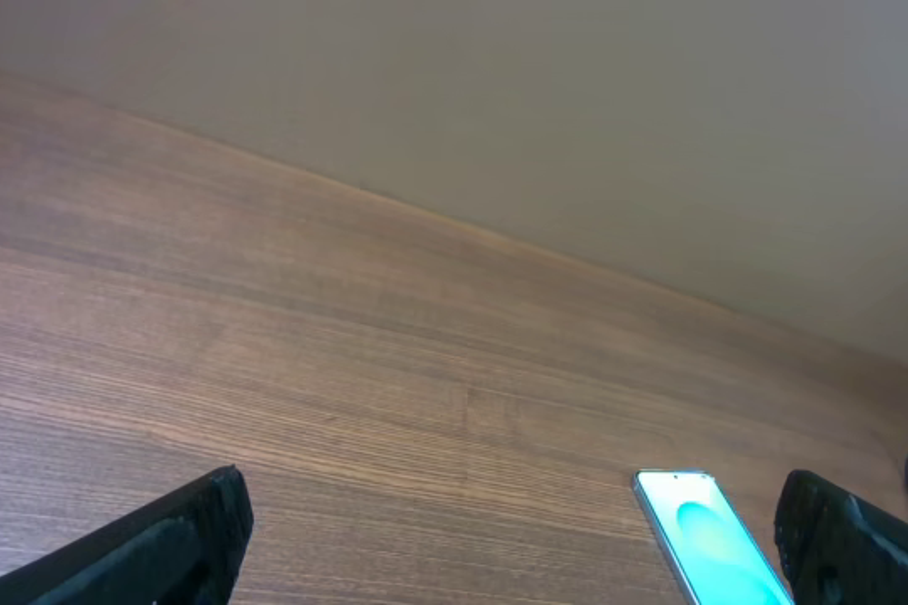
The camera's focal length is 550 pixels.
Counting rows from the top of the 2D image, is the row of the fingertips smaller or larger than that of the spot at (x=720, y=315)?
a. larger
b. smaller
a. larger

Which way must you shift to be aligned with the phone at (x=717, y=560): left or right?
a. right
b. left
a. right

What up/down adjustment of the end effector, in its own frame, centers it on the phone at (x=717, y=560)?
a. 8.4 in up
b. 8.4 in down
b. 8.4 in down

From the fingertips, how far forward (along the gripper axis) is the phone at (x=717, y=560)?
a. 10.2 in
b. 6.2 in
b. 6.2 in

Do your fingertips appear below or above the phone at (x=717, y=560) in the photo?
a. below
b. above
b. above

